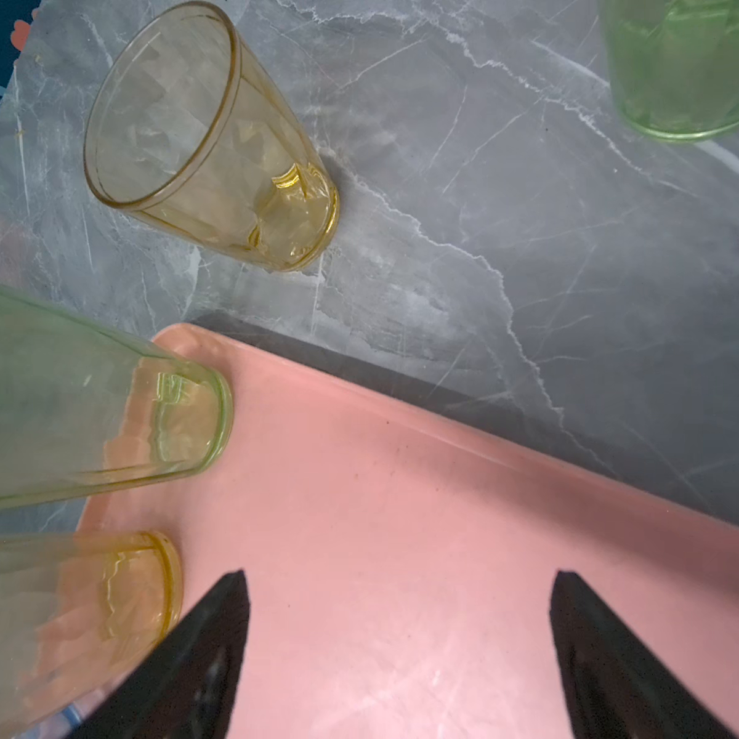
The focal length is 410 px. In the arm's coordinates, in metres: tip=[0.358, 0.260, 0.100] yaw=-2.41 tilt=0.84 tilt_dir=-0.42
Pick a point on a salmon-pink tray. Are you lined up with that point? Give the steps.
Salmon-pink tray: at (398, 529)
Going straight down, the gripper lands at: (475, 545)
Offset right in the image ≈ -0.033 m
Offset up in the image ≈ 0.004 m
Image right, in the arm's axes = (cos(yaw), sin(yaw)) = (cos(-2.41), sin(-2.41)) = (-0.744, -0.668)
Image up, in the arm's axes = (-sin(yaw), cos(yaw)) = (0.668, -0.744)
Move = offset right * image right + offset up * image up = -0.033 * (-0.744, -0.668) + 0.004 * (0.668, -0.744) = (0.027, 0.019) m
Target = tip + move = (0.358, 0.260) + (0.027, 0.019) = (0.385, 0.279) m
Length of the move = sqrt(0.027^2 + 0.019^2) = 0.033 m
Lined up (within 0.02 m)? 0.033 >= 0.02, so no
